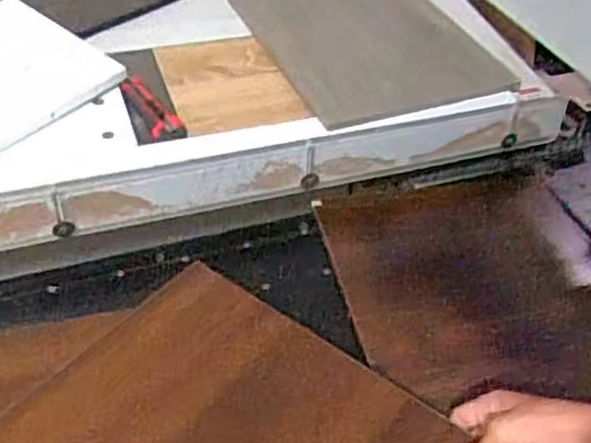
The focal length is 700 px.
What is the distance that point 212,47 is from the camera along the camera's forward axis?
3.231 ft

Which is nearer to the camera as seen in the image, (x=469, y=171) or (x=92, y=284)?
(x=92, y=284)

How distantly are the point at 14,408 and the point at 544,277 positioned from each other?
0.630m

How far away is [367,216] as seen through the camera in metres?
0.967

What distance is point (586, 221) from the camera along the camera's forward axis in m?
1.004

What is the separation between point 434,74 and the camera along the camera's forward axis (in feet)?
3.332

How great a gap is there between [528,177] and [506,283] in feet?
0.816

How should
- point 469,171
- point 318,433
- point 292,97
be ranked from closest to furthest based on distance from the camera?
point 318,433, point 292,97, point 469,171

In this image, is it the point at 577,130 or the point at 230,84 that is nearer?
the point at 230,84

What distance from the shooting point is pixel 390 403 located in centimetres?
66.2

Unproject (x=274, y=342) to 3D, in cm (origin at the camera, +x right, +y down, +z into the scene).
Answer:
(-2.2, 12.3, 71.1)

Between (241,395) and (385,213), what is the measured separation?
392mm

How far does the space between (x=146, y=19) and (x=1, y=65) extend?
26.2 cm

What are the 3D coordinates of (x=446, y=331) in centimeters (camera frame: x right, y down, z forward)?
(17.7, 12.9, 81.9)

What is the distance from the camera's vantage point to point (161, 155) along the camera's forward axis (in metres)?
0.805

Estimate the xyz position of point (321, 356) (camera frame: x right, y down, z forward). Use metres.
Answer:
(0.026, 0.135, 0.701)

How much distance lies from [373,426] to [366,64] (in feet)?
1.705

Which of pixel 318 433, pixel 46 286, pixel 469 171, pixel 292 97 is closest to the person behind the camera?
pixel 318 433

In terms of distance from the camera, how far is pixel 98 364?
0.666 m

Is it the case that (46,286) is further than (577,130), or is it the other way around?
(577,130)

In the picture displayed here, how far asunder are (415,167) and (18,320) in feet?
1.749

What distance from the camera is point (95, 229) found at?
0.810 metres

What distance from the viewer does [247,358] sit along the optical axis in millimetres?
696
